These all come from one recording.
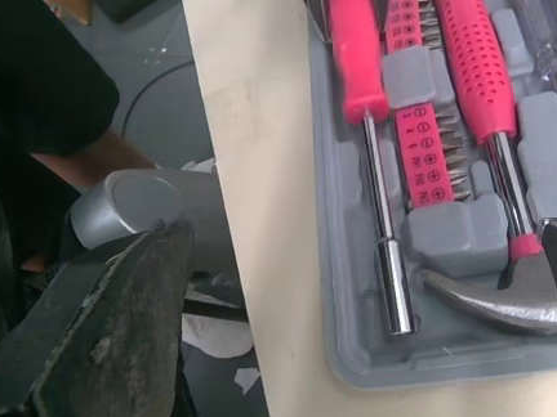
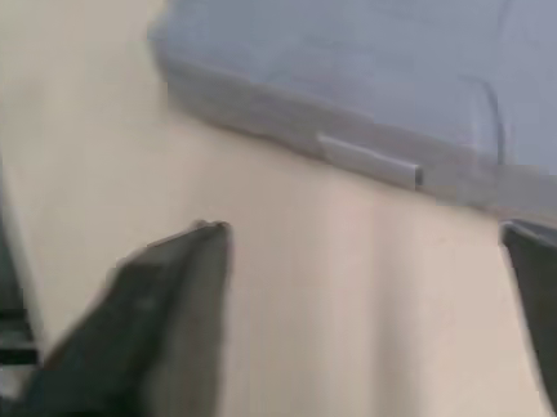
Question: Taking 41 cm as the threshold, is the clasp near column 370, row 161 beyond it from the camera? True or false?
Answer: false

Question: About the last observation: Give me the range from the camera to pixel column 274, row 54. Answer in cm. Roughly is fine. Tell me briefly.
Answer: Somewhere near 18 cm.

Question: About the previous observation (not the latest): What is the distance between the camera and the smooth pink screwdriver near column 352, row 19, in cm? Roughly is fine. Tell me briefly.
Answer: About 22 cm.

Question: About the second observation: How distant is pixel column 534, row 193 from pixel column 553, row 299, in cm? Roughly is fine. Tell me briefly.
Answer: Around 9 cm, point to point.

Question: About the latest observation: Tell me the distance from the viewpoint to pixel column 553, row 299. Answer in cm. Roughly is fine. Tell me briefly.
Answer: 7 cm from the camera.

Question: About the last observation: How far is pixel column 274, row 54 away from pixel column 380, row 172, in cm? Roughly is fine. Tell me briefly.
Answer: Straight line: 6 cm.

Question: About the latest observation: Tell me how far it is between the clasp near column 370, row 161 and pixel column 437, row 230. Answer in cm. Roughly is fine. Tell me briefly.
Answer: About 3 cm, straight-line.

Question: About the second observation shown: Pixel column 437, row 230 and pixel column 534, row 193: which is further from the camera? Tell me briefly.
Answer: Pixel column 437, row 230, I'd say.

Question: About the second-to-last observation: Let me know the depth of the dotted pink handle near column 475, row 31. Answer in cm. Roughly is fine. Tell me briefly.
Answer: 20 cm, roughly.

